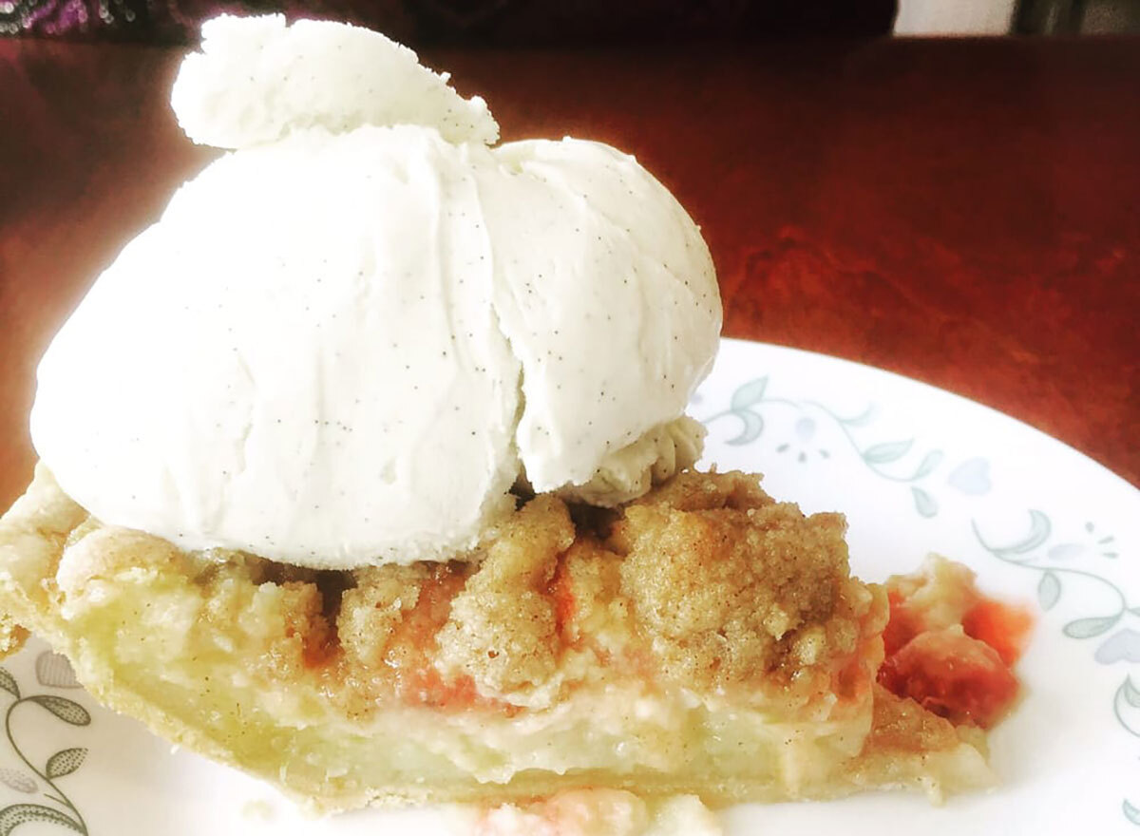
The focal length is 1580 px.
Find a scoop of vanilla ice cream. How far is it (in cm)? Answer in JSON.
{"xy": [374, 319], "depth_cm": 17.8}
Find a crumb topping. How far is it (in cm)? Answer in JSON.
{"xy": [523, 602], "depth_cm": 18.8}
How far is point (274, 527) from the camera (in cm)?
18.2
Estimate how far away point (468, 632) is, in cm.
18.8
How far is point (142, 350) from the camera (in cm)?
17.8
